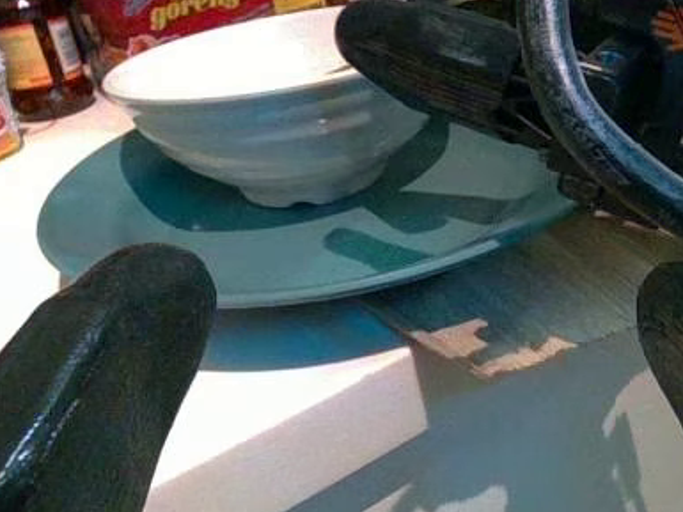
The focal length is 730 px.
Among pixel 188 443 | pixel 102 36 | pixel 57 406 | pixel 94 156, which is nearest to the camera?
pixel 57 406

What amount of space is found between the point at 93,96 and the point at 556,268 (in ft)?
1.415

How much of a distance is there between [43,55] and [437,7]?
429 mm

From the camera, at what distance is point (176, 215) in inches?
12.25

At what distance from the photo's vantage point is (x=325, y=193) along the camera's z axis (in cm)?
29.7

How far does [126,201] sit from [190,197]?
2.7cm

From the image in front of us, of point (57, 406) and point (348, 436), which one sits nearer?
point (57, 406)

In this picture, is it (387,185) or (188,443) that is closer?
(188,443)

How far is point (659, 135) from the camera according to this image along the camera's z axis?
14.4cm

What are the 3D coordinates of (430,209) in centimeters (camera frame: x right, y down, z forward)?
(3.5, -1.8, 28.2)

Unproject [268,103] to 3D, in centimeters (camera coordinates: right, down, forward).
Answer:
(-2.4, -5.1, 24.1)

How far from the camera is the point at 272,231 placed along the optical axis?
0.951 ft

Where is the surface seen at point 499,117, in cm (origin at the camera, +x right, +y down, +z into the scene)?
(3.6, -3.1, 15.9)

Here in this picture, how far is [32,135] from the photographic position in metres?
0.509

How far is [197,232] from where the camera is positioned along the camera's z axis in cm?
29.8

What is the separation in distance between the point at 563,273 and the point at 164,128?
0.150m

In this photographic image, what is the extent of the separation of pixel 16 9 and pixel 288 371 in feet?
1.342

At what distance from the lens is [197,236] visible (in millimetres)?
297

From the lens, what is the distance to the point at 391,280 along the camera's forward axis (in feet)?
0.694

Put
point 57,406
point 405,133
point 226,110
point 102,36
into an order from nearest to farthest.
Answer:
point 57,406 → point 226,110 → point 405,133 → point 102,36

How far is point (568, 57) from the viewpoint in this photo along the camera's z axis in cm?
8.3

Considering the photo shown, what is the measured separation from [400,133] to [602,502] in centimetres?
22.3

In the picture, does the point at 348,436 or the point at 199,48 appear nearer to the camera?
the point at 348,436
